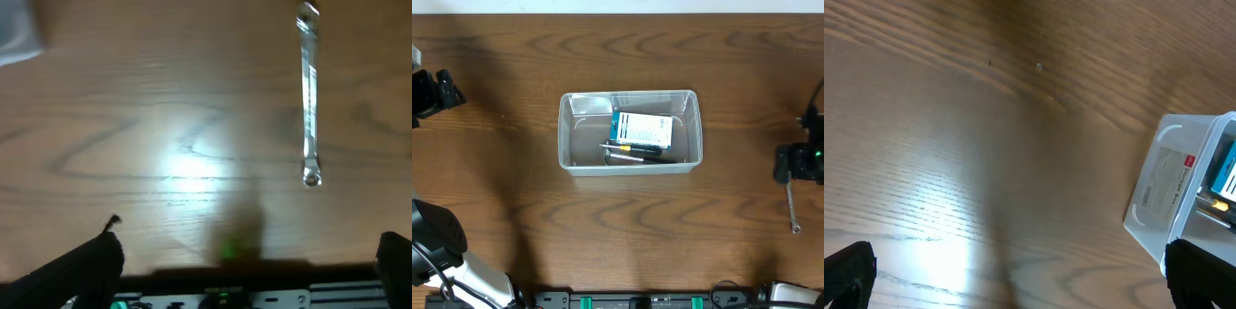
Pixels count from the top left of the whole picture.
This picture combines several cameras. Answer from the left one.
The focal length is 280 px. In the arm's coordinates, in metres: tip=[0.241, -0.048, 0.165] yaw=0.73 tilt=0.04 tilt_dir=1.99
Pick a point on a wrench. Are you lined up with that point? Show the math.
Wrench: at (309, 95)
Spot straight below the gripper: (246, 117)
Error right in the image ≈ 0.057 m
Error up in the image ≈ 0.022 m
Image right, in the arm's axes = (cos(yaw), sin(yaw)) = (cos(0.73), sin(0.73)) = (0.745, 0.667)
Image up, in the arm's axes = (-sin(yaw), cos(yaw)) = (-0.667, 0.745)
Move = error right × image right + error up × image up = 0.057 × (0.745, 0.667) + 0.022 × (-0.667, 0.745) = (0.028, 0.054) m
New position = tip + move = (0.241, -0.048) + (0.028, 0.054) = (0.269, 0.006) m
Distance to move = √(0.028² + 0.054²) = 0.061 m
Lined up (within 0.02 m)? 0.061 ≥ 0.02, so no
